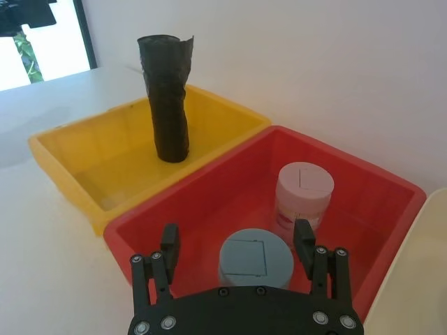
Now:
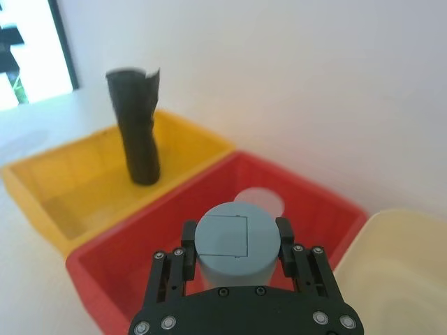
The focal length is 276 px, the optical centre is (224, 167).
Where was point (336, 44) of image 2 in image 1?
[363, 44]
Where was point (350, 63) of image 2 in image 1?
[377, 63]
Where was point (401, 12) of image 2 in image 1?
[436, 12]
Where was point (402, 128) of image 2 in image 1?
[429, 129]
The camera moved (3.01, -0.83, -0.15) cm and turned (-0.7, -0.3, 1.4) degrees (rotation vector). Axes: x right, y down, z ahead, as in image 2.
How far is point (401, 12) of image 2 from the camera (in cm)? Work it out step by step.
In image 1: (436, 12)
Lens distortion: small
Without the rotation = (436, 12) rotated by (0.7, 0.3, -1.4) degrees = (436, 2)
Shift in x = 436 − 401 = 35 px
Pixels from centre = 436 − 224 = 212 px
Depth = (focal length × move right − pixels from centre × move ahead) ÷ shift = (276 × 3.01 − 212 × (-0.15)) ÷ 35 = (830.76 − (-31.8)) ÷ 35 = 862.56 ÷ 35 = 24.6 cm
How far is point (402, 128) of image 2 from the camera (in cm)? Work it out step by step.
In image 1: (429, 129)
Lens distortion: small
Without the rotation = (429, 129) rotated by (0.7, 0.3, -1.4) degrees = (431, 120)
Shift in x = 431 − 402 = 29 px
Pixels from centre = 431 − 224 = 207 px
Depth = (focal length × move right − pixels from centre × move ahead) ÷ shift = (276 × 3.01 − 207 × (-0.15)) ÷ 29 = (830.76 − (-31.05)) ÷ 29 = 861.81 ÷ 29 = 29.7 cm
